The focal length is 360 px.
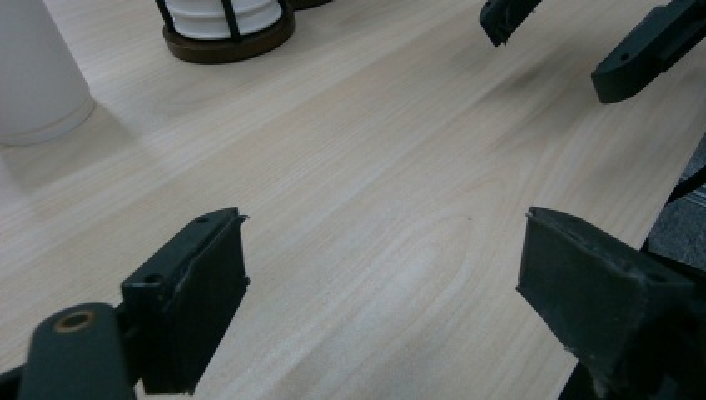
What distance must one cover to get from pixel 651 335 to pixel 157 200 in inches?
7.67

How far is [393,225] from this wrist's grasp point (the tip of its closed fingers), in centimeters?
5.3

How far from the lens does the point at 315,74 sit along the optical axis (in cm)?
25.6

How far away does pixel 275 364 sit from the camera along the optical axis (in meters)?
0.127

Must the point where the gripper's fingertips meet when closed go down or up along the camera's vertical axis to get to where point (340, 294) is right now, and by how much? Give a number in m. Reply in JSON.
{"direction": "down", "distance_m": 0.030}

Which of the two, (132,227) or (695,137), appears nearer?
(132,227)

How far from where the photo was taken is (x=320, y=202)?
0.177 metres

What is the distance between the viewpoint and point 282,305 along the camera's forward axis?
142 mm

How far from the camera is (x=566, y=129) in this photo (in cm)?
20.4

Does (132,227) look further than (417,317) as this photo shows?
Yes

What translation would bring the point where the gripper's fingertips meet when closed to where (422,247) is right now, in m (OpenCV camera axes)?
(0.020, 0.013, 0.043)

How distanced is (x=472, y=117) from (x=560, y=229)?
0.148m

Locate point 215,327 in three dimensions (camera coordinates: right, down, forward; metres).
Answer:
(-0.031, 0.029, 0.082)

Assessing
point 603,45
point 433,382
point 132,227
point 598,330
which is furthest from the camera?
point 603,45

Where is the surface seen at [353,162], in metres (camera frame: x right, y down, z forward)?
(0.000, -0.020, 0.194)

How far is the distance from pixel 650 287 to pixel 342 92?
0.678 ft

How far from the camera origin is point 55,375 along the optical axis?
0.160ft

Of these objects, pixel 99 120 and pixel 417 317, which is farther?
pixel 99 120

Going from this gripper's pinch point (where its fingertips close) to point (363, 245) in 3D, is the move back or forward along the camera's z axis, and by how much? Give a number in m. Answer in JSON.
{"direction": "forward", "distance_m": 0.045}

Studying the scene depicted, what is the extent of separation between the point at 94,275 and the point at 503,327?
0.169 meters

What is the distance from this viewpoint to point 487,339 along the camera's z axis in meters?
0.130

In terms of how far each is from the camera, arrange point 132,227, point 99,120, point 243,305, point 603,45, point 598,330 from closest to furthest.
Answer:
point 598,330 < point 243,305 < point 132,227 < point 99,120 < point 603,45

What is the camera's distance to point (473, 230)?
16.1 cm

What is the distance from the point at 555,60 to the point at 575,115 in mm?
64

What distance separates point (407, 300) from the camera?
141mm

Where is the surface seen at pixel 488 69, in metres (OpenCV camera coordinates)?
(0.094, -0.090, 0.249)
